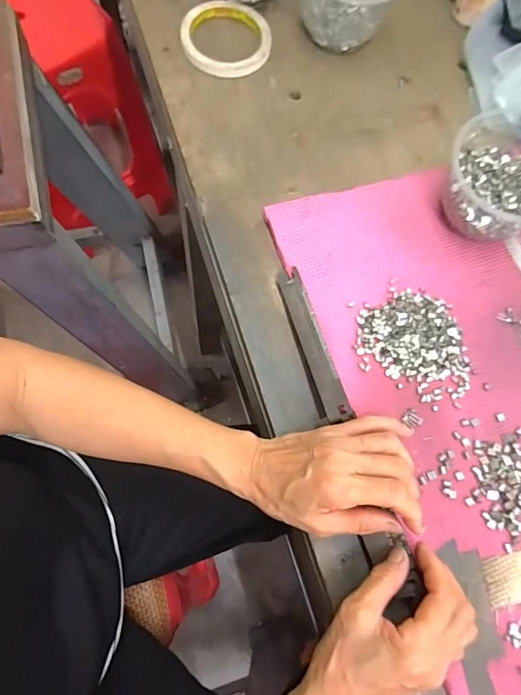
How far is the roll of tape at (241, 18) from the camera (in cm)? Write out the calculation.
Opposite edges: (180, 38), (272, 38)
Actual span ~ 10.1 cm
Span in the image = 272 - 180 = 92 px
Focal length ~ 410 px
Depth = focal length * actual span / span in the image = 410 * 10.1 / 92 = 45.0 cm
